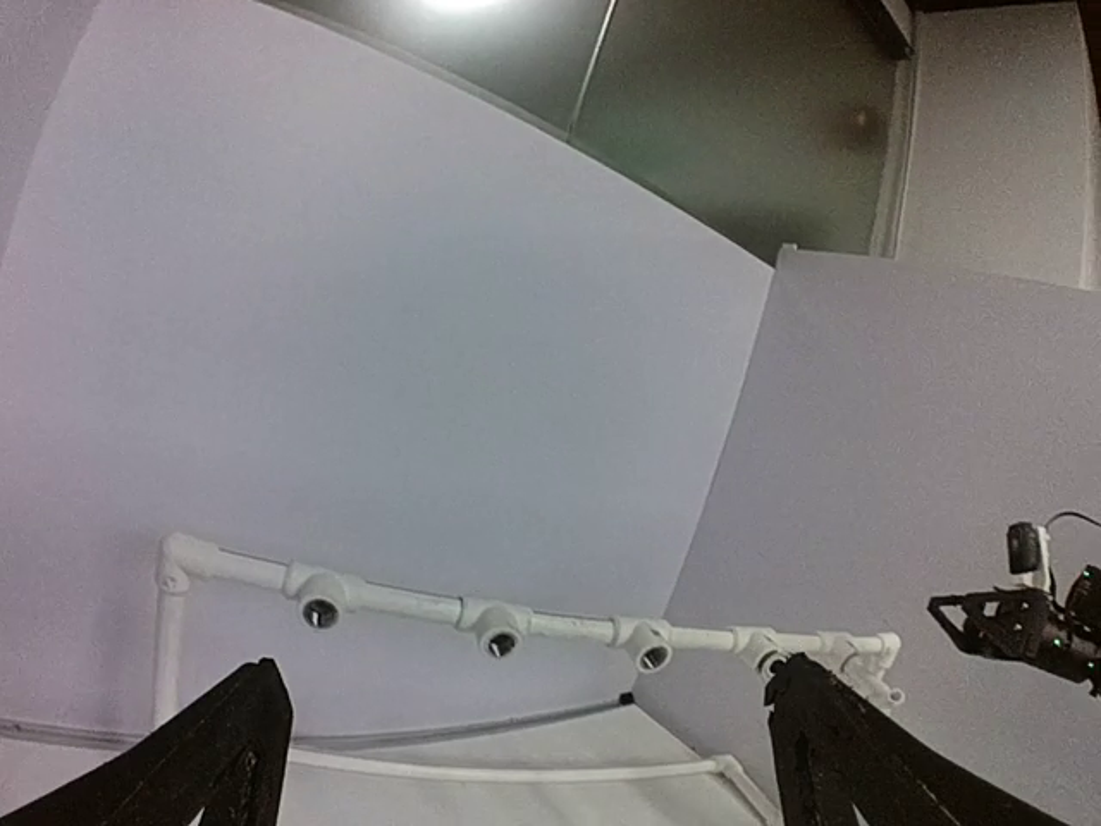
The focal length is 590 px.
Query: position of the white tee fitting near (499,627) wrt camera, x right, y down, z forward, units inches?
Result: (-1.2, 7.3, 18.0)
Query: how far is the dark round socket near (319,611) from the camera along each axis (x right, y down, z forward)? give three numbers in inches.
Result: (-6.6, 6.3, 16.2)
